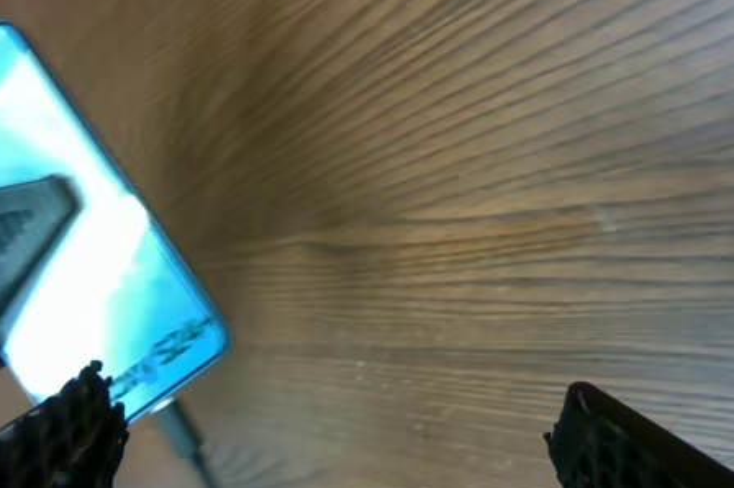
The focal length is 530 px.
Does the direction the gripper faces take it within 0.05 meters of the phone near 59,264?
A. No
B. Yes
A

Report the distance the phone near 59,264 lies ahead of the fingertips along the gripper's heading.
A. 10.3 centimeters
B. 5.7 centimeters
A

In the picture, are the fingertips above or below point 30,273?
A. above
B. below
B

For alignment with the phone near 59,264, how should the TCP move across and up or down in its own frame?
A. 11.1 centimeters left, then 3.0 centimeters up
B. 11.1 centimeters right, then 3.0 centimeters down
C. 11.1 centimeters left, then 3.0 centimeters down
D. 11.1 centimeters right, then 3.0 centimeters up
C

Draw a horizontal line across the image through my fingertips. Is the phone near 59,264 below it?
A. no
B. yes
A

